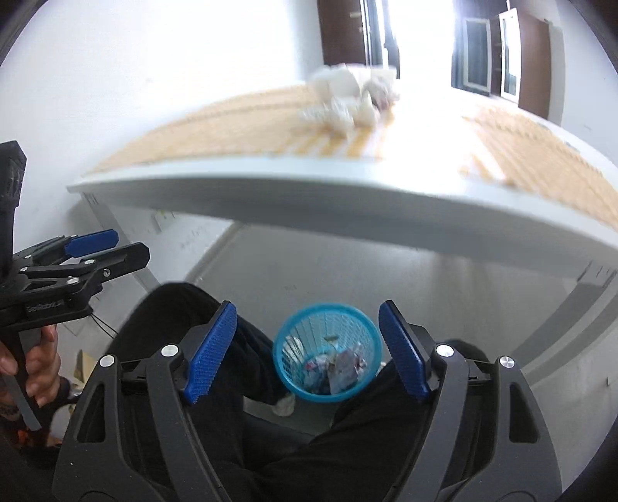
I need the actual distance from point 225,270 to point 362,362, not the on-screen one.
0.791 m
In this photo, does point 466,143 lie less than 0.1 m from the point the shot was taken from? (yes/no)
no
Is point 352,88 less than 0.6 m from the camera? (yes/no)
yes
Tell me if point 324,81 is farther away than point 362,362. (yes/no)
no
